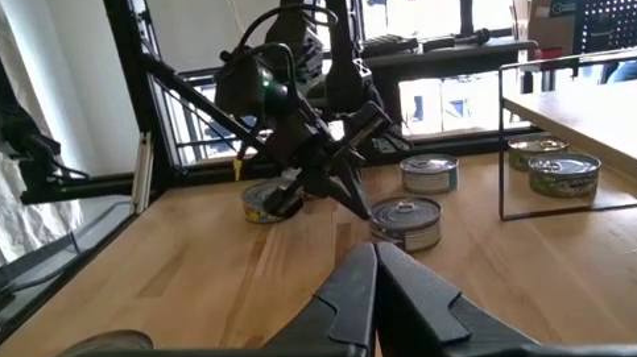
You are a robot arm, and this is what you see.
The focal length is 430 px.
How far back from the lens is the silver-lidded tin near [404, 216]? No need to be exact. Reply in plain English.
The camera sees the silver-lidded tin near [404, 216] at a depth of 0.49 metres.
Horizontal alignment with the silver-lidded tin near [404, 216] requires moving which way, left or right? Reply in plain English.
To bring the tool in line with the silver-lidded tin near [404, 216], nudge it right.
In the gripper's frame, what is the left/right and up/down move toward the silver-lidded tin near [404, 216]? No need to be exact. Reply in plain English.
To center the silver-lidded tin near [404, 216] on the tool axis, the gripper moves 0.06 metres to the right and 0.15 metres down.
